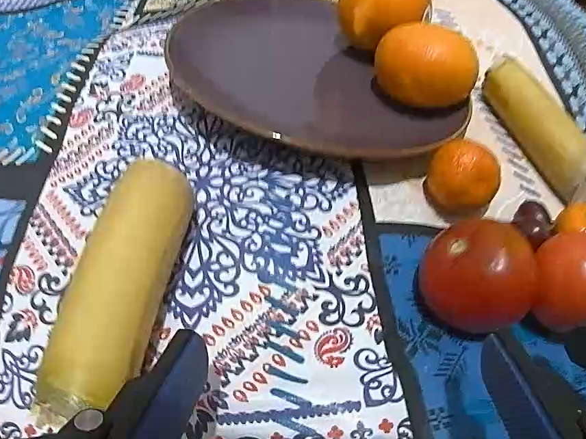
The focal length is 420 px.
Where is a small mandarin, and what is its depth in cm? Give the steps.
Pixel: (463, 175)
Edges: (429, 160), (493, 199)
Span in pixels = √((493 − 429)² + (199 − 160)²) = 75 px
Physical span ≈ 3.7 cm
Depth = focal length × physical span ÷ span in pixels = 420 × 3.7 ÷ 75 = 20.7 cm
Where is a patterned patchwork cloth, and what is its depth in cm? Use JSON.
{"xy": [277, 262], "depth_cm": 17.3}
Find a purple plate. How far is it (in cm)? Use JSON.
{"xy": [263, 70], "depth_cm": 24.7}
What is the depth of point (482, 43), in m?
0.304
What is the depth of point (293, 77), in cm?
25.0
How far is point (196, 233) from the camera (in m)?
0.176
